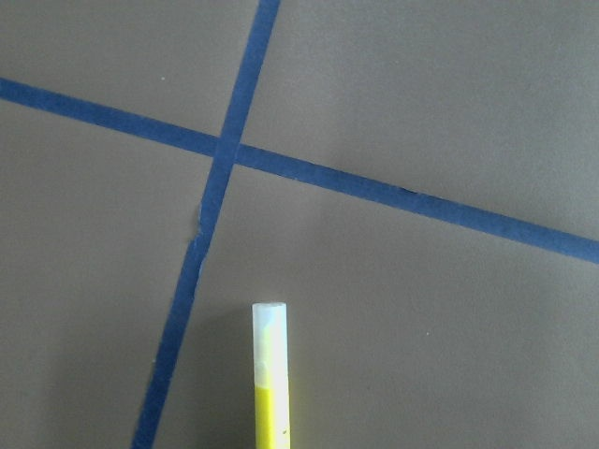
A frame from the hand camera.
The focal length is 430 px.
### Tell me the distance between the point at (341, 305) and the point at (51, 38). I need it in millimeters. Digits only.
192

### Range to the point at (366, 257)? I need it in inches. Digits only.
8.1

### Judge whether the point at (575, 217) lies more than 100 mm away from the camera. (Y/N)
Y.

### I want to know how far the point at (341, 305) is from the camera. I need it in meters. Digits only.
0.206

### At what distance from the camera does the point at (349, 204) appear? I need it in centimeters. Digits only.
20.7

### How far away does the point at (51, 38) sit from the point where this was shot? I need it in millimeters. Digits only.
212

